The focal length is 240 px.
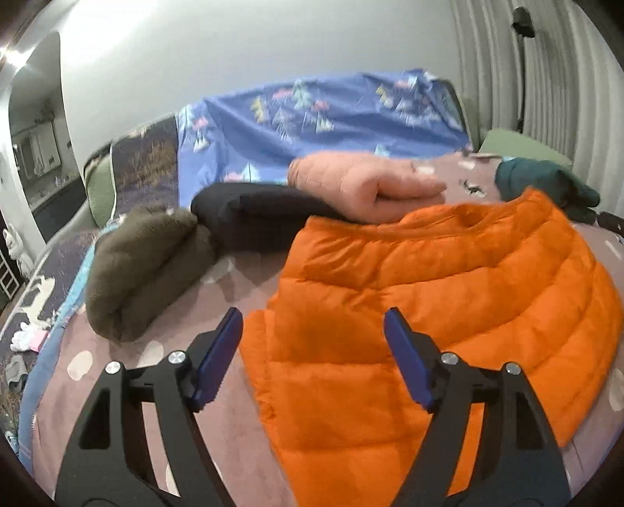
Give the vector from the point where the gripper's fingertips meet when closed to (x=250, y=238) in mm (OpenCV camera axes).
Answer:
(-84, -48, 194)

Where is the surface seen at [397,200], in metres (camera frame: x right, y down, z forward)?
(0.137, -0.076, 0.359)

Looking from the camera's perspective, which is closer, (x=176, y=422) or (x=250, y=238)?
(x=176, y=422)

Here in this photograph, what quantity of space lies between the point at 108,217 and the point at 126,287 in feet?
3.595

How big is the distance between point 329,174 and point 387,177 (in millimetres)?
105

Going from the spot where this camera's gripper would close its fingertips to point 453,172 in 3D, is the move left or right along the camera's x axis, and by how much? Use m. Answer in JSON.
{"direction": "right", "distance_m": 0.472}

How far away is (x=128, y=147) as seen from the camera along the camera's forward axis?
883 mm

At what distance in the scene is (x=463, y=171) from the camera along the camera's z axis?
2.185 ft

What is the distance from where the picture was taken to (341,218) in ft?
1.227

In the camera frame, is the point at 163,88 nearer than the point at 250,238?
No

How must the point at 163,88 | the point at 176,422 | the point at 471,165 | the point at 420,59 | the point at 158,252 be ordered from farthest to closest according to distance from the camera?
the point at 420,59
the point at 163,88
the point at 471,165
the point at 158,252
the point at 176,422

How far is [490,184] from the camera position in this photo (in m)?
0.599

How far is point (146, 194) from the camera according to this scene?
0.920m

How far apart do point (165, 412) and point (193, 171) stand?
103.6 centimetres

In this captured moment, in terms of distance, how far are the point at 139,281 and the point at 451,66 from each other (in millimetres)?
1892

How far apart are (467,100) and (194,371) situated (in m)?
1.658

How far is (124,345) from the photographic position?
0.257 m

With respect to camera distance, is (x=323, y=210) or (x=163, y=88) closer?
(x=323, y=210)

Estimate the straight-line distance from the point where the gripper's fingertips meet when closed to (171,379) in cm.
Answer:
8.6

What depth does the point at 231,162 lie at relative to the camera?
0.956 m

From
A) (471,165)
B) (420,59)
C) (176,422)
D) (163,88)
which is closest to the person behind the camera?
(176,422)

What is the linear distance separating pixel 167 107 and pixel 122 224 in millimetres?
1098

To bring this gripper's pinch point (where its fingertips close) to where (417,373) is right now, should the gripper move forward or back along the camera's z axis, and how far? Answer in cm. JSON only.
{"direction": "back", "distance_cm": 6.1}

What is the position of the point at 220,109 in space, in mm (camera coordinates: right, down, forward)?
(-417, -639, 913)

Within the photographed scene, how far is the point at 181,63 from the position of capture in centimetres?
85.0

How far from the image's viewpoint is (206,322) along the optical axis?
27.4cm

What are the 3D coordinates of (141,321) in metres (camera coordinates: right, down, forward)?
(-0.249, 0.109, 0.274)
